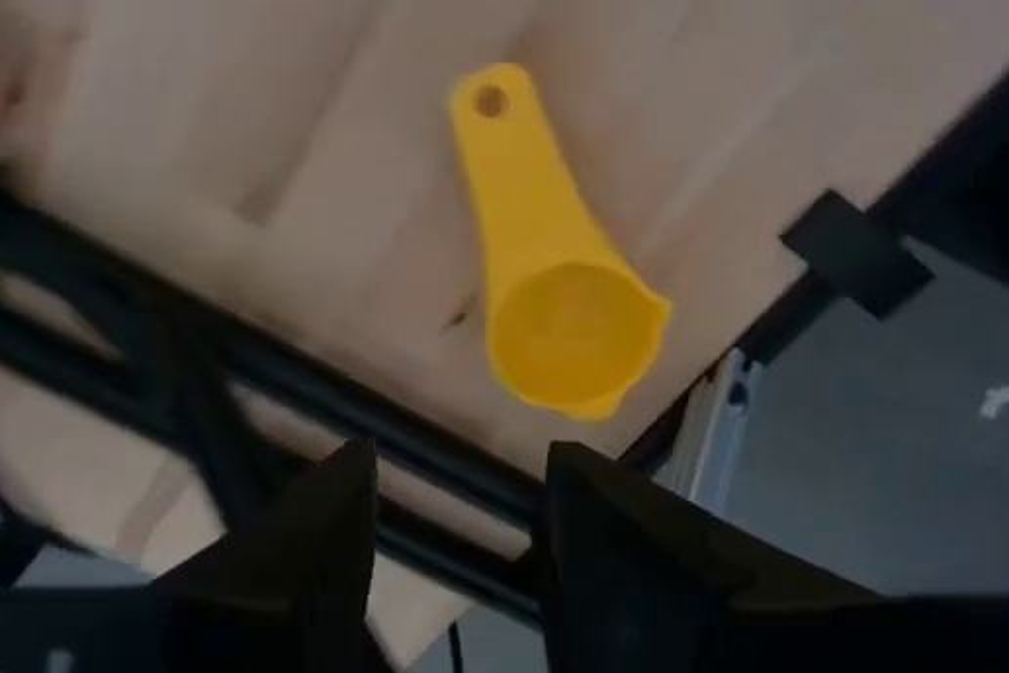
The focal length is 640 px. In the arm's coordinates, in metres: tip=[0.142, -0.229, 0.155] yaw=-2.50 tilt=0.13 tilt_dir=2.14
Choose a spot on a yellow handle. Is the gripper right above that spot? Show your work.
Yellow handle: pixel (573, 312)
Going straight down, the gripper lands at: (440, 213)
Offset right in the picture ≈ 0.053 m
Offset up in the picture ≈ -0.034 m
Picture right, in the arm's axes = (cos(yaw), sin(yaw)) = (cos(-2.50), sin(-2.50)) = (-0.801, -0.598)
Picture up, in the arm's axes = (-sin(yaw), cos(yaw)) = (0.598, -0.801)
Move = offset right · picture right + offset up · picture up = 0.053 · (-0.801, -0.598) + (-0.034) · (0.598, -0.801) = (-0.063, -0.004) m
Goal = tip + move = (0.142, -0.229) + (-0.063, -0.004) = (0.079, -0.233) m
Distance to move = √((-0.063)² + (-0.004)²) = 0.063 m
Lined up (within 0.02 m)? 0.063 ≥ 0.02, so no
